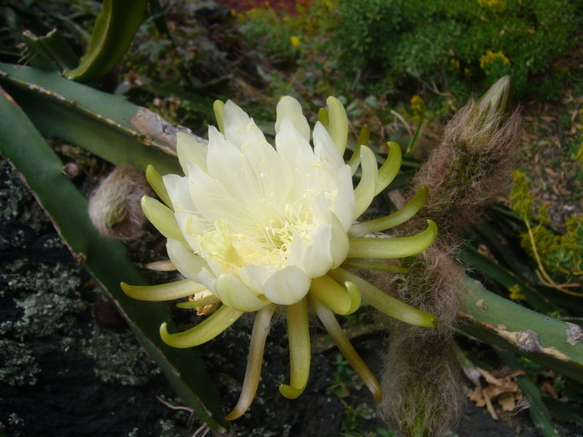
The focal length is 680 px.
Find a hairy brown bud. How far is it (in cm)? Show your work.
Position in the image: (469, 162)
Edge pixels: (440, 239), (509, 78)
Apparent size = sqrt((509 - 440)^2 + (239 - 78)^2) = 175 px
True size: about 12.0 cm
Depth = focal length * true size / apparent size = 680 * 12.0 / 175 = 46.6 cm
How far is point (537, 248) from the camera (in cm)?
63.0
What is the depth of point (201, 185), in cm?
42.3
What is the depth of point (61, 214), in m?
0.508
